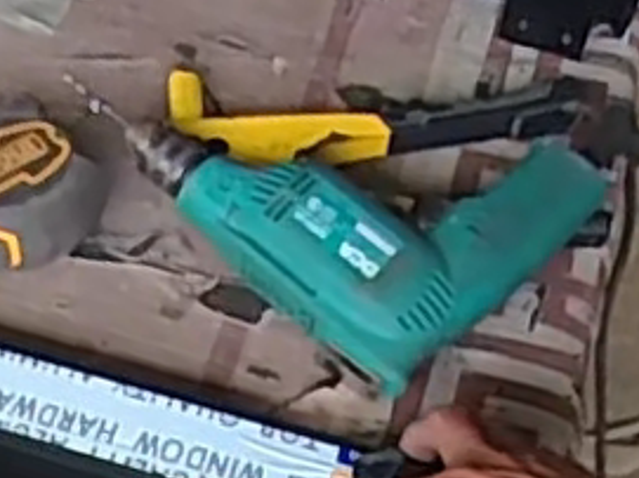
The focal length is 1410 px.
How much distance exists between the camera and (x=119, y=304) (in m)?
0.697

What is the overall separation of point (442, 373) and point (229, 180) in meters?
0.139

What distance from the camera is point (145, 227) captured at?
73.3cm

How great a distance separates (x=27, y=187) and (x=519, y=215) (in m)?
0.236

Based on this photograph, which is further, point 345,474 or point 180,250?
point 180,250

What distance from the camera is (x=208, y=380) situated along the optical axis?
67.9 cm

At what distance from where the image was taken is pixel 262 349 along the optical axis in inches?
26.92

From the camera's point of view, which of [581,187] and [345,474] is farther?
[581,187]

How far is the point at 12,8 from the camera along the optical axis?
80.7 cm

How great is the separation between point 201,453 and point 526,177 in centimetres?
21.2

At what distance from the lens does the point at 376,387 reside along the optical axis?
2.155 feet

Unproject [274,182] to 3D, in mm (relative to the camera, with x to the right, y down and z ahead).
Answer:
(-22, -27, 677)

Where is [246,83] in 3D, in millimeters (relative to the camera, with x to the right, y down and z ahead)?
(-41, -88, 801)

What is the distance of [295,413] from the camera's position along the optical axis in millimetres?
666

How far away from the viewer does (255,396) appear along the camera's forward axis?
0.673m

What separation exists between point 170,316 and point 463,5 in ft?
0.893

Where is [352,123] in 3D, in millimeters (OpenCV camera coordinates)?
(17, -61, 749)

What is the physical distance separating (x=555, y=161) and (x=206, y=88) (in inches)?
7.85

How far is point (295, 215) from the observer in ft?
2.184

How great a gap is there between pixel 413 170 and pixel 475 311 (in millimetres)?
131
